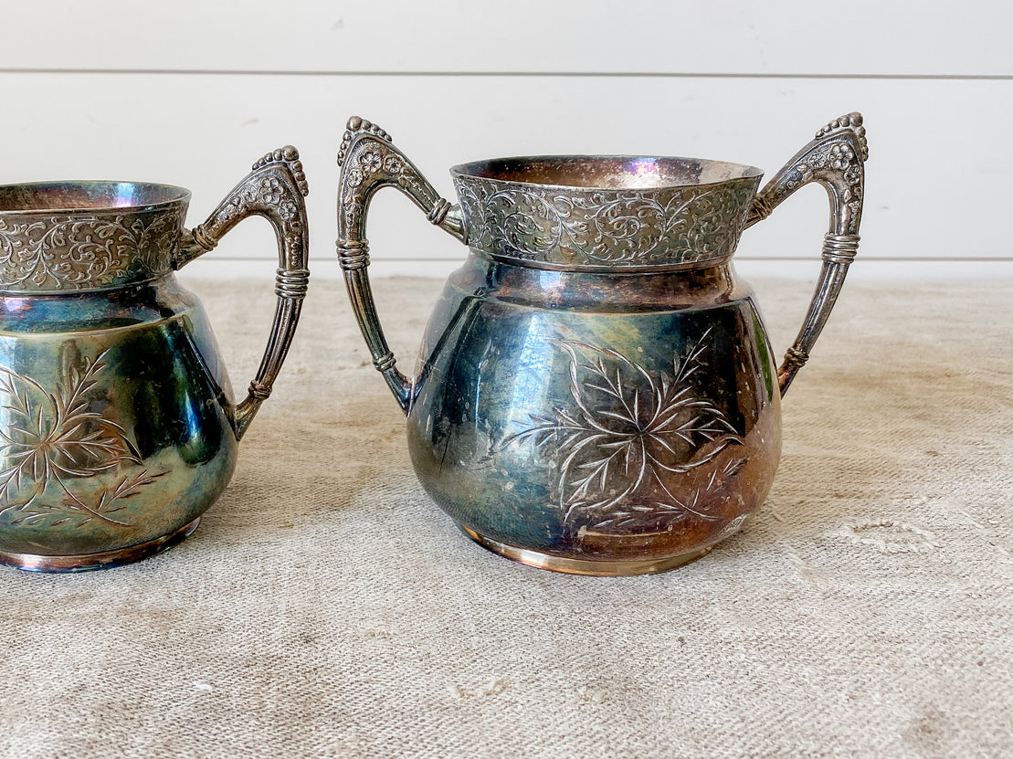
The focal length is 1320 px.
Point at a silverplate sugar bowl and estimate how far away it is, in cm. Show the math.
Pixel: (599, 344)
Edges: (409, 432), (860, 218)
Size in the image = sqrt((860 - 409)^2 + (432 - 218)^2) = 499 px
Actual size ≈ 14.6 cm
Depth = focal length * actual size / size in the image = 1320 * 14.6 / 499 = 38.6 cm
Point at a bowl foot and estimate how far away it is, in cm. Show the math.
Pixel: (587, 563)
Edges: (460, 528), (713, 546)
Size in the image = sqrt((713 - 460)^2 + (546 - 528)^2) = 254 px
Actual size ≈ 8.0 cm
Depth = focal length * actual size / size in the image = 1320 * 8.0 / 254 = 41.6 cm
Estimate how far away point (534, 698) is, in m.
0.357
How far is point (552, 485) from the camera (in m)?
0.380
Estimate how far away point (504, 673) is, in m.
0.367
